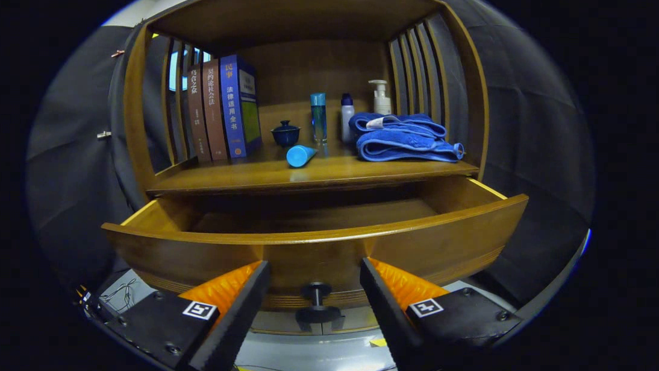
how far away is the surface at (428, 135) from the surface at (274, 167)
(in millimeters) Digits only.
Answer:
249
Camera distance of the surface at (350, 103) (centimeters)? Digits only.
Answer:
43.1
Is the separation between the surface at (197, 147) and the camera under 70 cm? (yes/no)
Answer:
yes
